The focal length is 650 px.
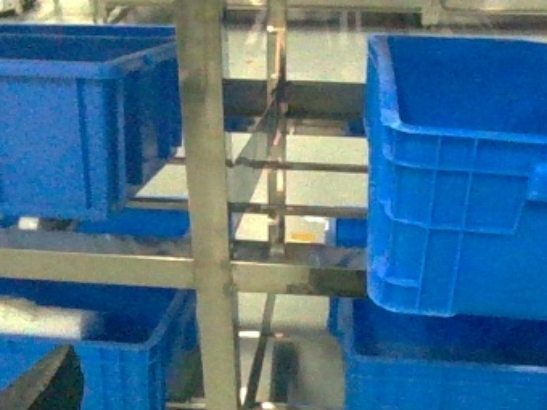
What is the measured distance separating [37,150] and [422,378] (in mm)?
571

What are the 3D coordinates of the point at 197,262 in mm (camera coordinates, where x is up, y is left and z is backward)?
(-59, 77, -658)

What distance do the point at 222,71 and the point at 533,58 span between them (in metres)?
0.48

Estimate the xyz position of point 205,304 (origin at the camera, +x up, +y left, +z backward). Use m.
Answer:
(-0.105, 0.072, -0.687)

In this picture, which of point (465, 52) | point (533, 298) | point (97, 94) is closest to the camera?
point (533, 298)

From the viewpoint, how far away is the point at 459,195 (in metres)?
0.49

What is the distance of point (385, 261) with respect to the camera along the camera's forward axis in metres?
0.53

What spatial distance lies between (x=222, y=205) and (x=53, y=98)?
210 millimetres

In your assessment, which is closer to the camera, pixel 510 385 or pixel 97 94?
pixel 97 94

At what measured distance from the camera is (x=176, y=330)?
1.01 metres

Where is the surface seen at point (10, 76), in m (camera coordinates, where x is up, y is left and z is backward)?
(0.130, 0.265, -0.663)

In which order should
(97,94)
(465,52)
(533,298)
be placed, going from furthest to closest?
1. (465,52)
2. (97,94)
3. (533,298)

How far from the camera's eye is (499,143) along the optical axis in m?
0.46

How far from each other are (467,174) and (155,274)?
13.50 inches

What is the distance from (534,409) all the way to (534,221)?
1.666ft

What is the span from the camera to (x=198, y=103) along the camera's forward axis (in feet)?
1.89

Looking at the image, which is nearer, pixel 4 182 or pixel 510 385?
pixel 4 182

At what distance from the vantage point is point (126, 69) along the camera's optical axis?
2.245 feet

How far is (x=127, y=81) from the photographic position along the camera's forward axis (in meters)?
0.73

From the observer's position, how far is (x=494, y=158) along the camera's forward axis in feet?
1.53

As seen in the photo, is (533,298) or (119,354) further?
(119,354)

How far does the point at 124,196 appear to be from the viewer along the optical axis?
28.94 inches

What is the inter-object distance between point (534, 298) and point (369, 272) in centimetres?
13.6
